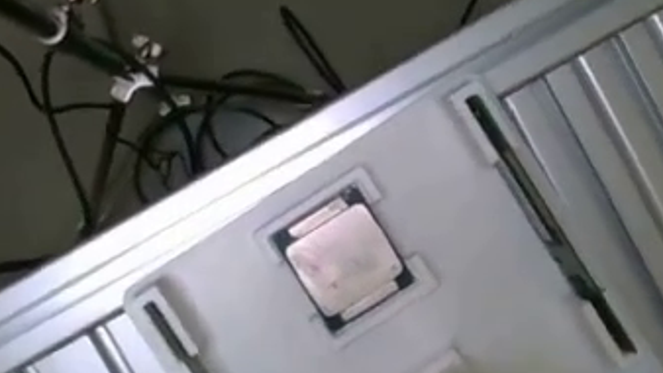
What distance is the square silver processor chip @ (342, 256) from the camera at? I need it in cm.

around 34.5 cm

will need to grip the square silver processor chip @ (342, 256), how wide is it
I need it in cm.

around 4.3 cm

